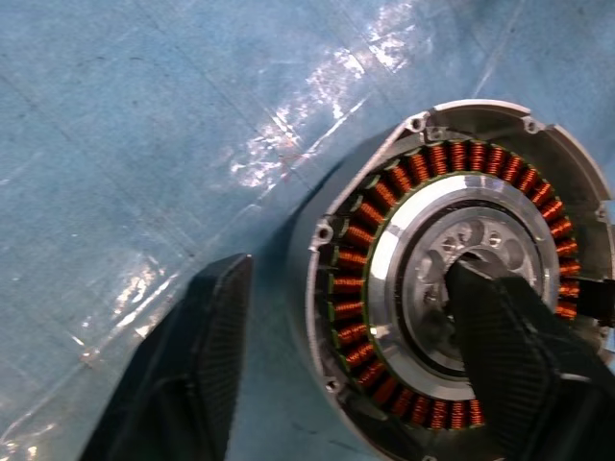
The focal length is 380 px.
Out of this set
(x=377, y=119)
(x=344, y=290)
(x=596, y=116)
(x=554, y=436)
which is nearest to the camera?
(x=554, y=436)

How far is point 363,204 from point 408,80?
0.194ft

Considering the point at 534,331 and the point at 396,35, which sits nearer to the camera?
the point at 534,331

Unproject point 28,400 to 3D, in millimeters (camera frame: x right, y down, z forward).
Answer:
(-73, 45, 101)

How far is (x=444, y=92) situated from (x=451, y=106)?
37mm

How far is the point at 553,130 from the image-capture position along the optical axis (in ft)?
0.343

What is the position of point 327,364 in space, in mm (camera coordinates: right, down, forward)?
(7, 35, 100)

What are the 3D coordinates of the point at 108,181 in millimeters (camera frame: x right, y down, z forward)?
(-54, -14, 104)

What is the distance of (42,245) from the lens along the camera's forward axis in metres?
0.100

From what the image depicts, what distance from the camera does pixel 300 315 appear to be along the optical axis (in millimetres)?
98

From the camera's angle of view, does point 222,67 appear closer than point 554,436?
No

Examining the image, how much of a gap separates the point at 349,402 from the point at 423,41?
120 mm

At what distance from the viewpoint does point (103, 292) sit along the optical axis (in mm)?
105

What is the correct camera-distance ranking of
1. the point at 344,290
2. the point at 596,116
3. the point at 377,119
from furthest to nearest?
the point at 596,116
the point at 377,119
the point at 344,290

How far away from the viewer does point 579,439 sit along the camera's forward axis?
0.059m

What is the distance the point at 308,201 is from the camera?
0.398 ft

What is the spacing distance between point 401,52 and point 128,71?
87 mm

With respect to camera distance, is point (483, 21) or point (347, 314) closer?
point (347, 314)

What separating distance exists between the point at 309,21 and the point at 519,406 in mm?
117

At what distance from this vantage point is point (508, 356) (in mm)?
71

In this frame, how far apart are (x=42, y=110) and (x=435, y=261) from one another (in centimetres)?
11.2

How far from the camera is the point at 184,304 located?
3.05 inches

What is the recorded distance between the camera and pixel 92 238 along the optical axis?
0.341 feet
